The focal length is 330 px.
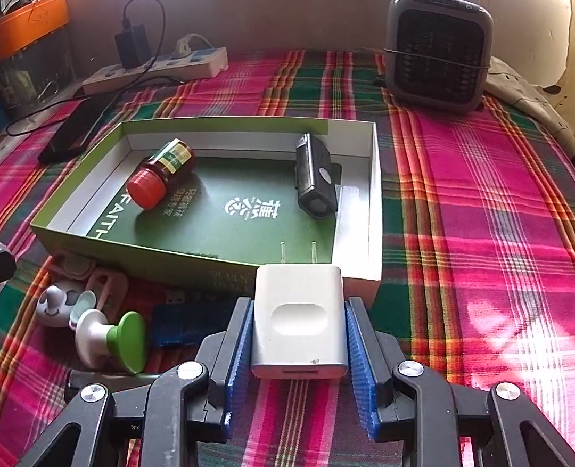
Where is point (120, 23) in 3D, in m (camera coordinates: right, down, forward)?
(-0.326, -0.400, 0.473)

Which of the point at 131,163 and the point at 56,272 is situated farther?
the point at 131,163

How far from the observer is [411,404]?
0.07m

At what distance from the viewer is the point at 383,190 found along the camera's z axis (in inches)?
9.51

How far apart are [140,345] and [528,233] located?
275 mm

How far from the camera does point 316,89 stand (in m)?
0.36

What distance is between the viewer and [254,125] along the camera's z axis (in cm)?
26.3

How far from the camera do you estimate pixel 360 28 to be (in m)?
0.44

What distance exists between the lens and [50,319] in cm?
16.0

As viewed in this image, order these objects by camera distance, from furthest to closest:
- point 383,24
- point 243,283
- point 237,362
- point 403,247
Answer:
point 383,24, point 403,247, point 243,283, point 237,362

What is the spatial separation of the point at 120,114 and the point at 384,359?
0.43 meters

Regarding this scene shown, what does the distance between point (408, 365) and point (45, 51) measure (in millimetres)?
741

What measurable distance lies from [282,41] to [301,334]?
51.3 centimetres

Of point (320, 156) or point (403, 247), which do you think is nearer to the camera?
point (403, 247)

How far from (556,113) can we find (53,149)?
0.68 metres

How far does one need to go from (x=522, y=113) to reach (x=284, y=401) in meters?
0.44

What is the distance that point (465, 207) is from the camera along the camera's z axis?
225mm

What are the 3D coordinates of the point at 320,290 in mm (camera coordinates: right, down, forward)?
(12, 20, 114)

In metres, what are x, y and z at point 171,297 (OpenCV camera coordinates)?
(-0.068, 0.038, 0.181)

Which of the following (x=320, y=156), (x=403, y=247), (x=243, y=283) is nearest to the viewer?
(x=243, y=283)

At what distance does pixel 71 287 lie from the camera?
0.18 m

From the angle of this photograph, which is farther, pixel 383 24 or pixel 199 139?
pixel 383 24

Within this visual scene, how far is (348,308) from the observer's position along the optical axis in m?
0.11
